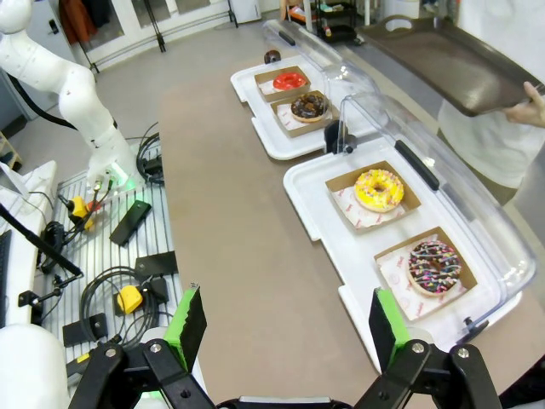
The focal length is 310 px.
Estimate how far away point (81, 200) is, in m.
0.832
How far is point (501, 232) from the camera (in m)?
0.312
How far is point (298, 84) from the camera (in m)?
0.824
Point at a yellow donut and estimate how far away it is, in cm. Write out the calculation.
Location: (379, 189)
Edge pixels: (354, 190), (403, 190)
Size in pixels = 403 - 354 = 49 px
True size ≈ 9.5 cm
Distance from the camera = focal length × true size / size in pixels = 310 × 9.5 / 49 = 60.1 cm
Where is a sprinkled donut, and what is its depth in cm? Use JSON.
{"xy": [434, 263], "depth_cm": 45.0}
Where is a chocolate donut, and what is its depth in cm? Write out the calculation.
Location: (309, 108)
Edge pixels: (291, 108), (325, 108)
Size in pixels = 325 - 291 = 34 px
True size ≈ 8.7 cm
Distance from the camera = focal length × true size / size in pixels = 310 × 8.7 / 34 = 79.3 cm
